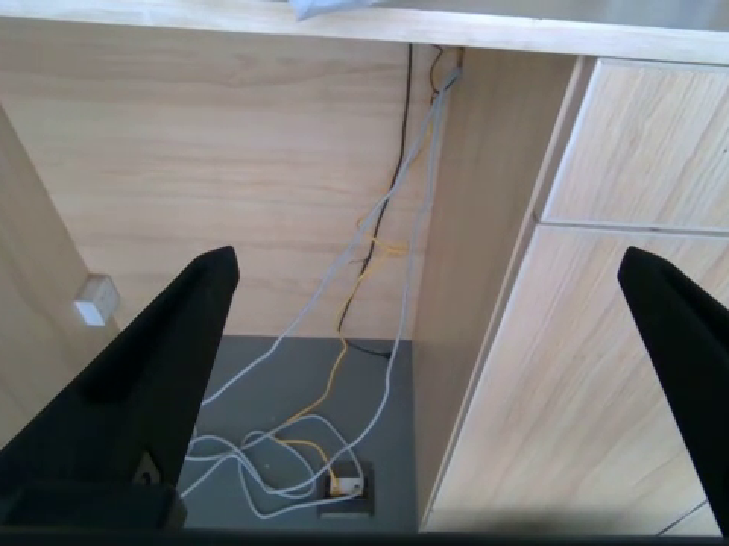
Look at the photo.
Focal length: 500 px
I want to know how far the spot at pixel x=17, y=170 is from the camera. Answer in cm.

About 96.4 centimeters.

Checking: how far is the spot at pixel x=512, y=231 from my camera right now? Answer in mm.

About 386 millimeters.

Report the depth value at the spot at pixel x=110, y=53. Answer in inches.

About 33.4 inches.

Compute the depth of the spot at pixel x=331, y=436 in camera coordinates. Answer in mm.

About 1153 millimeters.

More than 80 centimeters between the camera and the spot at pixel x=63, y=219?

Yes.

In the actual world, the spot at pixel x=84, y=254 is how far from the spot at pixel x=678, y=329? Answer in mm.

About 1252 millimeters.

